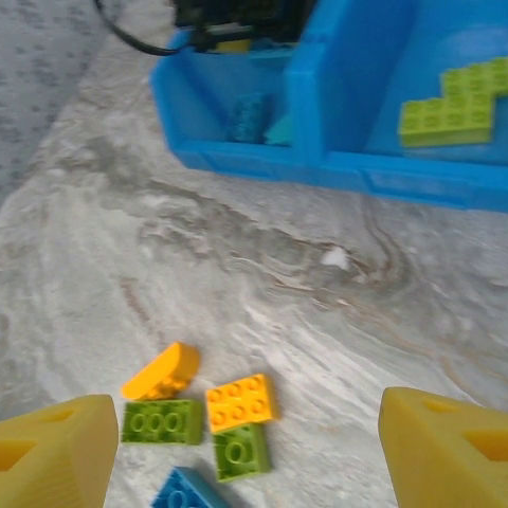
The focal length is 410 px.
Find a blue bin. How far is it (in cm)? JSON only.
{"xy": [366, 57], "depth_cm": 33.3}
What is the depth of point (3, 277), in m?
0.531
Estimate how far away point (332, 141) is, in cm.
31.0
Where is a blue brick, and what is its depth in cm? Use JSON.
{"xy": [185, 489], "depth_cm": 29.1}
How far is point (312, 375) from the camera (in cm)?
29.9
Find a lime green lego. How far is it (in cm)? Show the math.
Position in the image: (451, 121)
Endpoints: (445, 99), (448, 144)
Apparent size = √((448 - 445)² + (144 - 99)²) = 45 px
Physical size ≈ 3.5 cm
Depth = focal length × physical size / apparent size = 410 × 3.5 / 45 = 31.9 cm
